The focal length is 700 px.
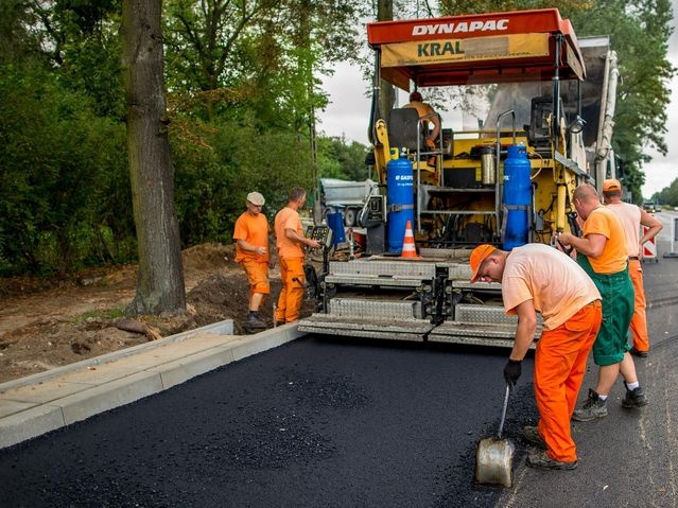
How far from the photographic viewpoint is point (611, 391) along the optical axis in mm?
5615

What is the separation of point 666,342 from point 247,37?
61.7 ft

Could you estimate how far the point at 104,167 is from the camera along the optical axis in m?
11.5

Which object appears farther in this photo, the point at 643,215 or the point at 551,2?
the point at 551,2

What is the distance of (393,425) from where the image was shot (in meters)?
4.73

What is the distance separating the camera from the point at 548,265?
4.00 m

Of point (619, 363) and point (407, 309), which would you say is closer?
point (619, 363)

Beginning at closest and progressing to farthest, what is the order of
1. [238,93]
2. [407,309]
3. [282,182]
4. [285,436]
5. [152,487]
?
[152,487] → [285,436] → [407,309] → [238,93] → [282,182]

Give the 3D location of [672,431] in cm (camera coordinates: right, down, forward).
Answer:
(219, 116, 462)

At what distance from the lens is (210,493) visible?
12.1 feet

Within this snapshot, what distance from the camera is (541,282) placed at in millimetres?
4005

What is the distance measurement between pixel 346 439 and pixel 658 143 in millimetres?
45513

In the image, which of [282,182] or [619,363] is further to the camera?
[282,182]

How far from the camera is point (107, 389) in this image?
200 inches

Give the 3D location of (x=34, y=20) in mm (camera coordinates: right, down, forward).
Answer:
(-8686, -6658, 20087)

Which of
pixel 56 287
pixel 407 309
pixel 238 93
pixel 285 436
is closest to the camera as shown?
pixel 285 436

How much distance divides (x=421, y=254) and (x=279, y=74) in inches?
639

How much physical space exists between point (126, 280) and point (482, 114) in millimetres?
6032

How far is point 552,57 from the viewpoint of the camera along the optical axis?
8.12 meters

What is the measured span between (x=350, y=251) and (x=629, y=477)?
4557 millimetres

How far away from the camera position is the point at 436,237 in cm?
834

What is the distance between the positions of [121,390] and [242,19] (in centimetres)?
1924

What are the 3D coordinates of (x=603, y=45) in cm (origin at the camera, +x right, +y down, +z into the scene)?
(409, -324, 1091)
